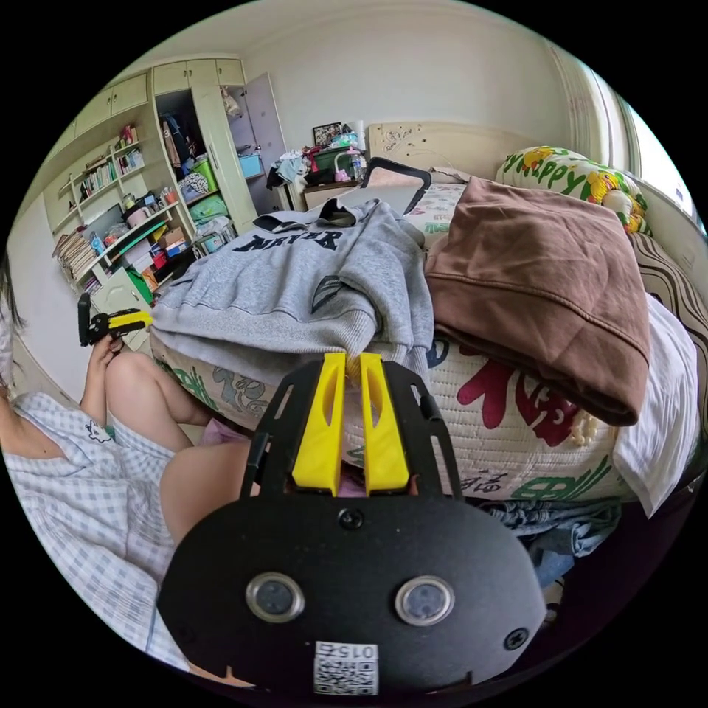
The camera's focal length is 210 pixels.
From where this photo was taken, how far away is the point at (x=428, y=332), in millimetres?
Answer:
218
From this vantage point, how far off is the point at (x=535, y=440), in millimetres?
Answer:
170
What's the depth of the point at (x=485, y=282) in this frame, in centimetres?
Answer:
20.6
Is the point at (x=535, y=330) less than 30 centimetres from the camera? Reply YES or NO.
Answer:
YES
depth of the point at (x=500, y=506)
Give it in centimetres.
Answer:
22.5
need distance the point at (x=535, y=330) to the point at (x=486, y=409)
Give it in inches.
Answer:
3.8
